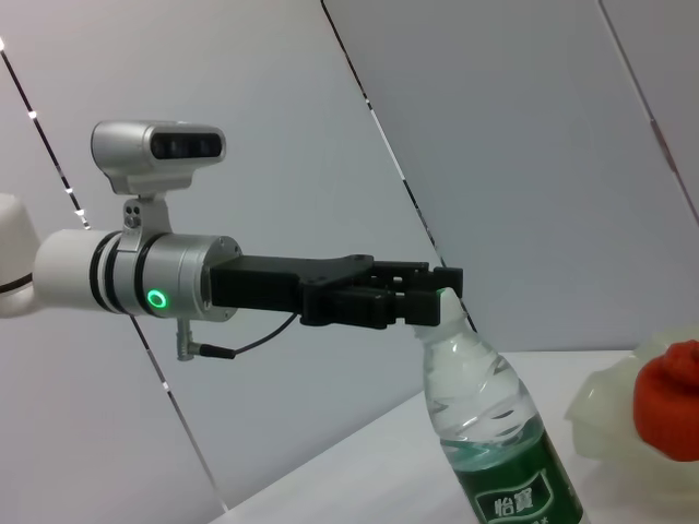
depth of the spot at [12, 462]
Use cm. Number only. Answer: 71.9
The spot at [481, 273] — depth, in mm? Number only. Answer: 877
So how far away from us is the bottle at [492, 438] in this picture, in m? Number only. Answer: 0.373
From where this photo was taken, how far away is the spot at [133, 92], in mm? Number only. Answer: 805
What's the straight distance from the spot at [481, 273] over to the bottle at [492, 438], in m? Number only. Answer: 0.519
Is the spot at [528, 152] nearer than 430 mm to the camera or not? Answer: no
